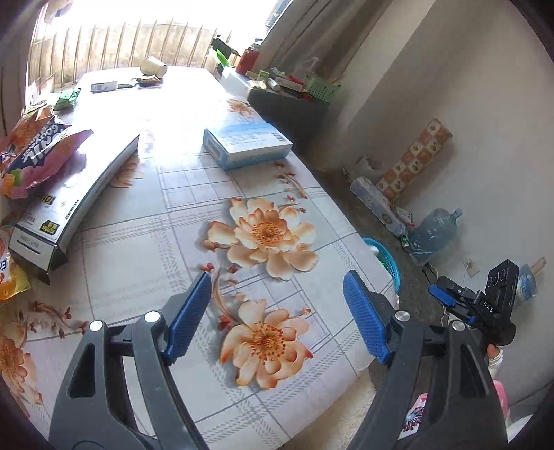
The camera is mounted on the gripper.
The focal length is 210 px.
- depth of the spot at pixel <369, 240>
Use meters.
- 0.80 m
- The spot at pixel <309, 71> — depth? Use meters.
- 1.01 m
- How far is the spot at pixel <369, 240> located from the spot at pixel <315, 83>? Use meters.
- 0.90 m
